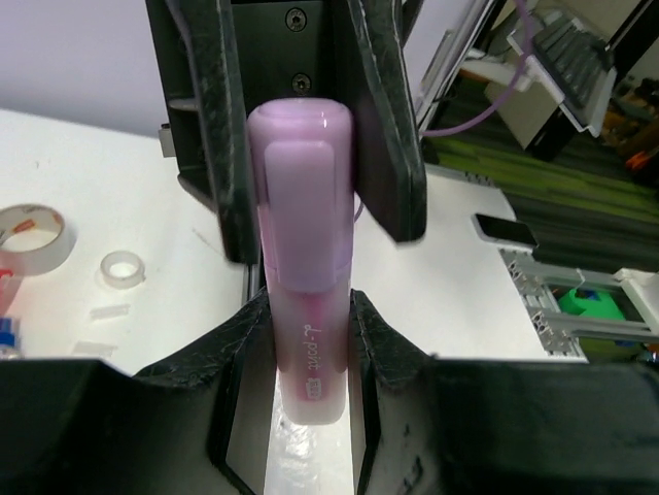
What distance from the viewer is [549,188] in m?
3.042

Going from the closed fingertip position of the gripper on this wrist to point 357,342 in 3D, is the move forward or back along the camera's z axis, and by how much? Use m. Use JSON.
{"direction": "back", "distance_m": 0.056}

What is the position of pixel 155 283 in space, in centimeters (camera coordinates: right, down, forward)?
(-23.9, 4.4, 55.4)

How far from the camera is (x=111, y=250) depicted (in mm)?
566

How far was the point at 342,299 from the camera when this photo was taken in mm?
121

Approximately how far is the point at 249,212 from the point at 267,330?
0.187ft

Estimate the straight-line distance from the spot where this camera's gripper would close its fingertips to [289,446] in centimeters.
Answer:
37.9

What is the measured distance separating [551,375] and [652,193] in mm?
4622

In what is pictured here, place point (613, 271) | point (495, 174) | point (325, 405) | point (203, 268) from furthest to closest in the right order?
point (495, 174) > point (613, 271) > point (203, 268) > point (325, 405)

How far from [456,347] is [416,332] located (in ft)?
0.229

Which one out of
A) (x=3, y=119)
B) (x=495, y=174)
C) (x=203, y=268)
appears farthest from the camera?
(x=495, y=174)

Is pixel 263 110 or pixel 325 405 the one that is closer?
pixel 263 110

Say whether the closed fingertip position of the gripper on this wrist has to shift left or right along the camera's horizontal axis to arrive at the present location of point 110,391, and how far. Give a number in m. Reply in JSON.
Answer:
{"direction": "left", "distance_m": 0.016}

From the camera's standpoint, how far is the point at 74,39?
2.121ft

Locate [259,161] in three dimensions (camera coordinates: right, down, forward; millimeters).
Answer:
(-15, -19, 87)

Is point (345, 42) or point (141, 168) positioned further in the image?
point (141, 168)

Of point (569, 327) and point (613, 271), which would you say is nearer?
point (569, 327)

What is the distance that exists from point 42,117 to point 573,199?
10.843 feet

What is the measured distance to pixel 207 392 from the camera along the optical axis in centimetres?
6.2

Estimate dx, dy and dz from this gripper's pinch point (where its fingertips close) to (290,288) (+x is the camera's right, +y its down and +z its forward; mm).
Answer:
(-5, -6, -36)

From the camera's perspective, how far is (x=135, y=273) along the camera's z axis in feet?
1.749

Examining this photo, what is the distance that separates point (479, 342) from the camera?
66.0 centimetres

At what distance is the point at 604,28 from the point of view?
2802mm

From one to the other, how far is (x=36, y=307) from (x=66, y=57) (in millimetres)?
439

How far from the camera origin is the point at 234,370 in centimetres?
8.0

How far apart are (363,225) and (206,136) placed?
696mm

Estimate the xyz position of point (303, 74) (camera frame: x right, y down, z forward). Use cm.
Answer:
(-0.8, -5.6, 12.8)
